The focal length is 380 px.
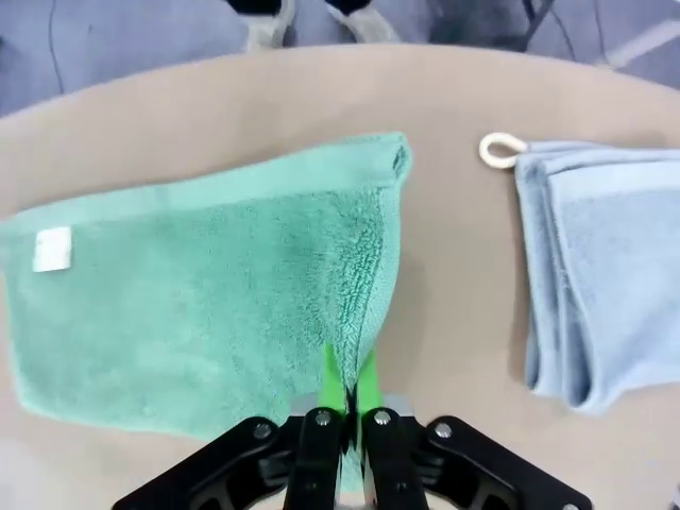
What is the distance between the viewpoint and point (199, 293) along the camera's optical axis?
8.61 inches

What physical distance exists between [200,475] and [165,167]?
0.672ft

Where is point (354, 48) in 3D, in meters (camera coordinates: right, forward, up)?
(0.008, 0.216, 0.136)

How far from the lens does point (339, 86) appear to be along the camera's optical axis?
0.220 metres

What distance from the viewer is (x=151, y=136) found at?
0.227 metres

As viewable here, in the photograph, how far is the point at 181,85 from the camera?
8.72 inches

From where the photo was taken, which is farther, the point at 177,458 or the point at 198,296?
the point at 177,458

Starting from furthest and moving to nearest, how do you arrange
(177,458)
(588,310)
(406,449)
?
(177,458) → (588,310) → (406,449)

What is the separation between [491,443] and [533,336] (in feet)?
0.572

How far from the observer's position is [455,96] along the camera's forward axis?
0.218 m

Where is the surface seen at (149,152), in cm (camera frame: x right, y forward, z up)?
(-12.8, 22.8, 7.5)

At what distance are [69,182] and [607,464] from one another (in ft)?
1.649

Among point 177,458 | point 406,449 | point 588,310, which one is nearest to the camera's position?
point 406,449

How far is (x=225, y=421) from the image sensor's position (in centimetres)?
22.6

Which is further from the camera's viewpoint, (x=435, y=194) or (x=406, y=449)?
(x=435, y=194)

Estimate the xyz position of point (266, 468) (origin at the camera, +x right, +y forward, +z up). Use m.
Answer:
(-0.020, 0.091, -0.054)

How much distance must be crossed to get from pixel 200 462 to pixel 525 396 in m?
0.236

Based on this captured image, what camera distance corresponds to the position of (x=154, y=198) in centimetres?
22.2

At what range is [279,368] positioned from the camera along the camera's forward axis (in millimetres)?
217

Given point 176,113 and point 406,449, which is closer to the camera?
point 406,449

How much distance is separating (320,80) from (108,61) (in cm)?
133.4

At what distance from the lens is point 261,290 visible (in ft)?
0.703

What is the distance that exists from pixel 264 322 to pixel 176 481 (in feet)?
0.460
